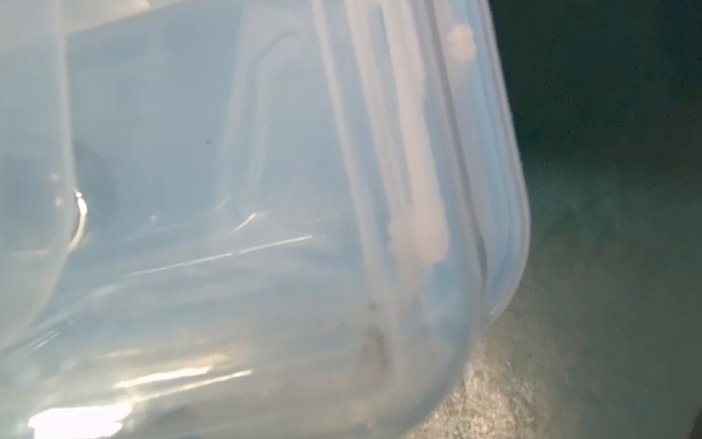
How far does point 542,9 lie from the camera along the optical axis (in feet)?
0.559

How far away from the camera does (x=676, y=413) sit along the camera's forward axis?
0.599 ft

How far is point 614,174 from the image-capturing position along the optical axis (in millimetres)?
174

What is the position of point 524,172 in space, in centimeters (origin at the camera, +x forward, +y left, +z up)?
(18.0, -6.1, 1.5)

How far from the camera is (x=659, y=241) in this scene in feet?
0.573

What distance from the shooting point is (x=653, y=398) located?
0.183m

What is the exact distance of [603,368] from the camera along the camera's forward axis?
0.186 m

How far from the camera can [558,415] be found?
0.192 m

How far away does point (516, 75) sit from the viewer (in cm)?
17.6

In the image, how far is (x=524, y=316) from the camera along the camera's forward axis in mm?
189
